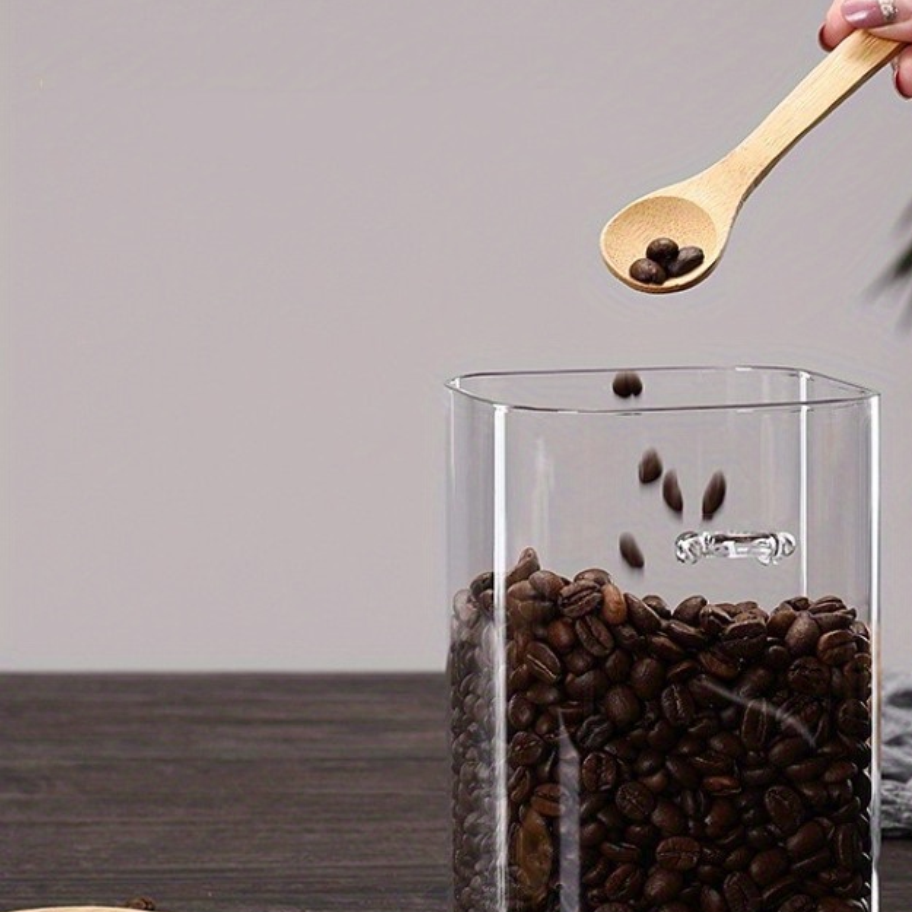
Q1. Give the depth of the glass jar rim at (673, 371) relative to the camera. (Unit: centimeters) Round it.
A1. 71

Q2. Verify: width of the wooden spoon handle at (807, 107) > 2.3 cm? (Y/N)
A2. N

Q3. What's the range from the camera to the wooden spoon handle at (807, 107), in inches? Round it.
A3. 29

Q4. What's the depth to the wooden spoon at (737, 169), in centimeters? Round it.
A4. 72

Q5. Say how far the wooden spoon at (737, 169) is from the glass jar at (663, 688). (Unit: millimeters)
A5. 151

